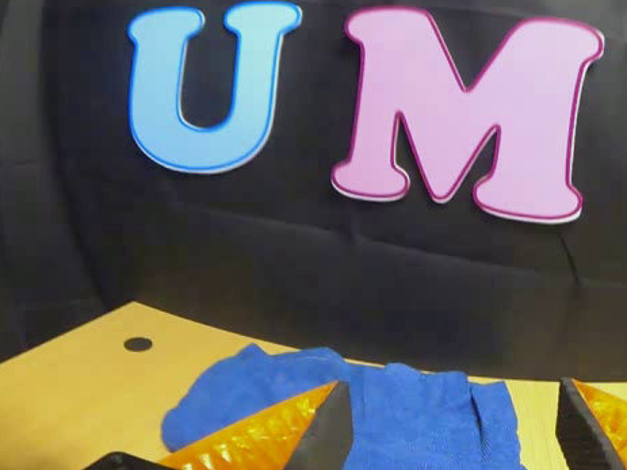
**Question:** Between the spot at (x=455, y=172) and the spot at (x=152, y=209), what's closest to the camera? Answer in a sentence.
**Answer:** The spot at (x=455, y=172) is closer.

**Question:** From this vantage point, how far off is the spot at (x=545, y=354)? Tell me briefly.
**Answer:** About 587 mm from the camera.

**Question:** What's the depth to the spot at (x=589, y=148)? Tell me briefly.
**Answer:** 469 mm from the camera.

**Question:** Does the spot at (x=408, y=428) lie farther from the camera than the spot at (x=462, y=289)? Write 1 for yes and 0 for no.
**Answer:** 0

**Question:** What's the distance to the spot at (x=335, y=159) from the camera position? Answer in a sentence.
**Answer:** The depth is 607 mm.

